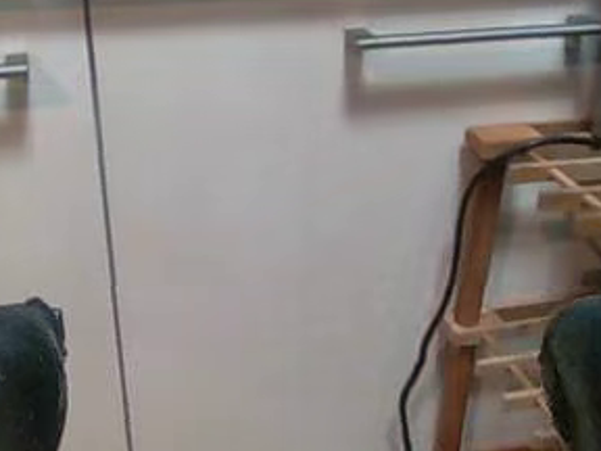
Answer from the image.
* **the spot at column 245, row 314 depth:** 72.4 cm.
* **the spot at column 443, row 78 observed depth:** 66.8 cm.
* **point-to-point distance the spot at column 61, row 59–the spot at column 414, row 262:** 34.1 cm.
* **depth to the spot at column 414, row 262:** 74.3 cm.
